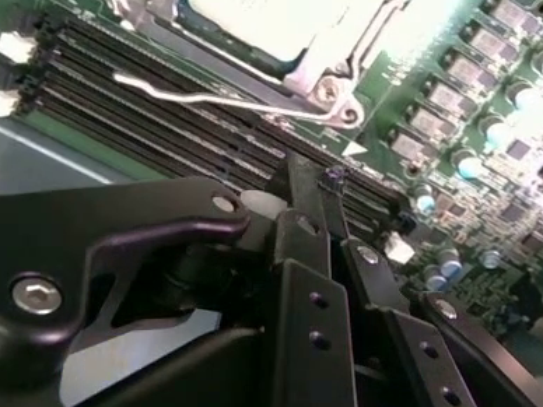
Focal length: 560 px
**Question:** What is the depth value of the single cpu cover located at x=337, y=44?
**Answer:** roughly 17.7 cm

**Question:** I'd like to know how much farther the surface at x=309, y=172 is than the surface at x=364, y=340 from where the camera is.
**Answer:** roughly 4.8 cm

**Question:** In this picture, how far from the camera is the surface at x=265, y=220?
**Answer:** roughly 12.2 cm

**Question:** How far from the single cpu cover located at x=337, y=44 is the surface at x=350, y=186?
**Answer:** roughly 5.3 cm

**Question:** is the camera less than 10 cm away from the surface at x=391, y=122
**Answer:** no

